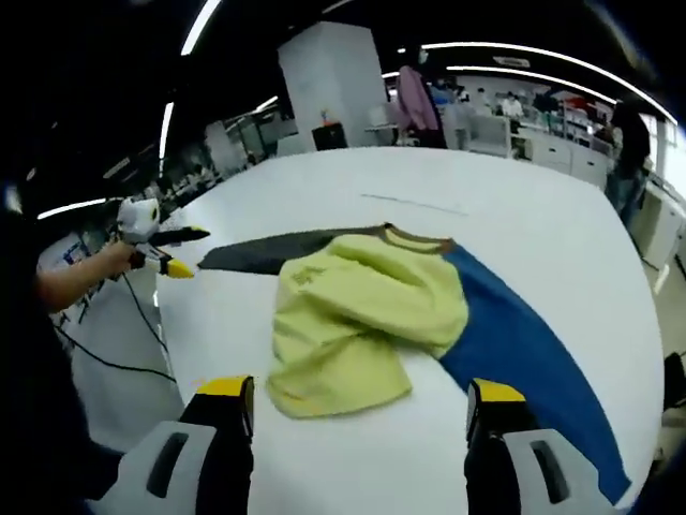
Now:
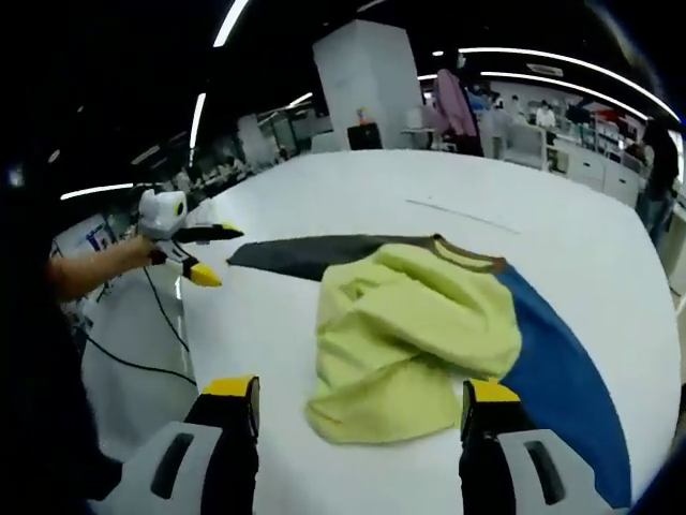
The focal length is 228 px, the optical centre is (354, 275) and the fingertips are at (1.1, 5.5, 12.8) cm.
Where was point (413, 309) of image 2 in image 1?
[359, 290]
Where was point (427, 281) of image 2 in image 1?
[376, 266]
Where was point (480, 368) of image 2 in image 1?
[427, 340]
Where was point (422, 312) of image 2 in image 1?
[369, 293]
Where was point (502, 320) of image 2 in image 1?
[448, 295]
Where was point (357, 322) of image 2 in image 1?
[304, 304]
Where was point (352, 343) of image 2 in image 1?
[300, 322]
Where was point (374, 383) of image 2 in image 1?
[324, 358]
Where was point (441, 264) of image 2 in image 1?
[389, 249]
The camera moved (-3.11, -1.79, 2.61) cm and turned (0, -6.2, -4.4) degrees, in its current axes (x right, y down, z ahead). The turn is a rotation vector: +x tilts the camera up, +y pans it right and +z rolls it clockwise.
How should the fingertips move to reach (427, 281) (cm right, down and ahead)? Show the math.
Match in image 1: (376, 266)
Lens distortion: too large to triangulate
Depth by eye ≈ 29.5 cm
Right of the camera ≈ 9.7 cm
Down from the camera ≈ 0.9 cm
From the fingertips = (right, down, depth) - fingertips = (9.7, 0.9, 29.5) - (1.1, 5.5, 12.8) = (8.6, -4.6, 16.7) cm
Between the fingers? no
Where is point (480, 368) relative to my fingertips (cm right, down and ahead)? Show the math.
Match in image 1: (427, 340)
Lens distortion: too large to triangulate
Depth by eye ≈ 18.0 cm
Right of the camera ≈ 12.0 cm
Down from the camera ≈ 8.9 cm
From the fingertips = (right, down, depth) - fingertips = (12.0, 8.9, 18.0) - (1.1, 5.5, 12.8) = (10.9, 3.4, 5.2) cm
Between the fingers? no
